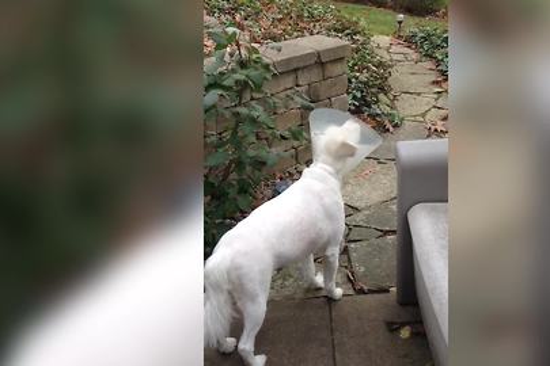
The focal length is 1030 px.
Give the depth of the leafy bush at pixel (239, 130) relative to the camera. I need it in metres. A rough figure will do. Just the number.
4.9

